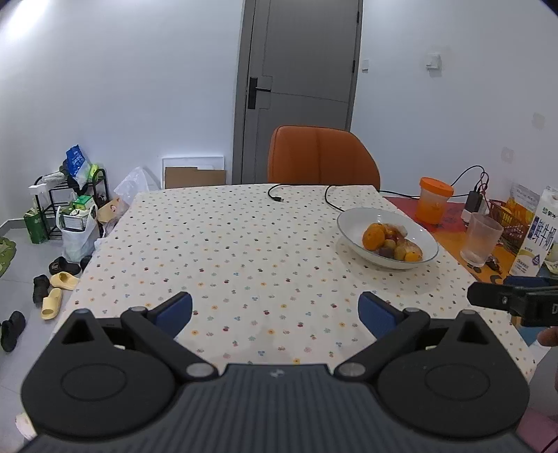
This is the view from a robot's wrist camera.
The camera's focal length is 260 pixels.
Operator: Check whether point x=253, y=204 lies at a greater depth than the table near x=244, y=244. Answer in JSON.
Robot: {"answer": true}
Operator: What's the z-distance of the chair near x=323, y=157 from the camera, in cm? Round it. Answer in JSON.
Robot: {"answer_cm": 93}
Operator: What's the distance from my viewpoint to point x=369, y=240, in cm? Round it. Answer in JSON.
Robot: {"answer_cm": 45}
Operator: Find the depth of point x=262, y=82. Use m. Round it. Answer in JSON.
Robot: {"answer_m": 1.59}
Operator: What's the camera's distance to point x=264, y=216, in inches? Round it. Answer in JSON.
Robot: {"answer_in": 22}
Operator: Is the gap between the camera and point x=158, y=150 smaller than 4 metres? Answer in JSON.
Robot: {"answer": true}
